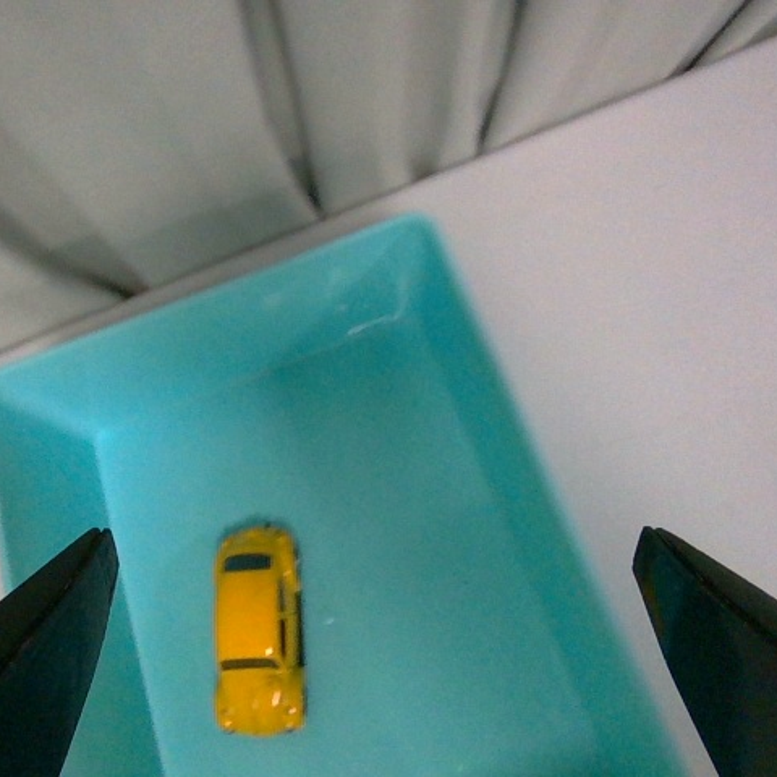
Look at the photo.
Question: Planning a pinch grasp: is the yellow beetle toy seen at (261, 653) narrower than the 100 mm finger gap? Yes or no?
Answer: Yes

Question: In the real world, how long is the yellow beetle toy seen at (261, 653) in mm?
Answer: About 104 mm

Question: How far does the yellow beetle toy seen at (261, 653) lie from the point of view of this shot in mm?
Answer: About 315 mm

